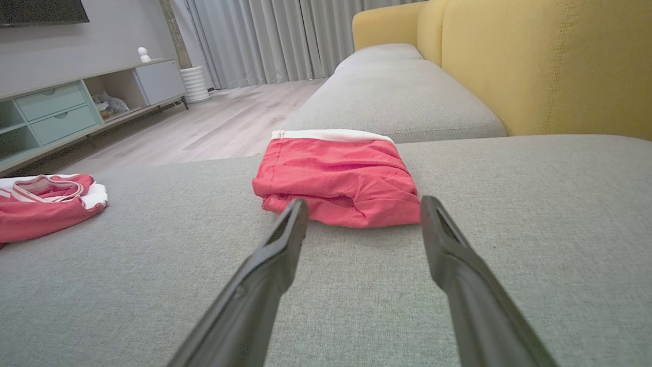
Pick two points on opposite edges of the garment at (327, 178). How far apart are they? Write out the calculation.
Actual span ~ 15.2 cm
Edge pixels: (255, 178), (411, 178)
Span in the image = 411 - 255 = 156 px
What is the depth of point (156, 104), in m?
2.430
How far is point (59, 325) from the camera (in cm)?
22.0
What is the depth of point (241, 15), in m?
3.348
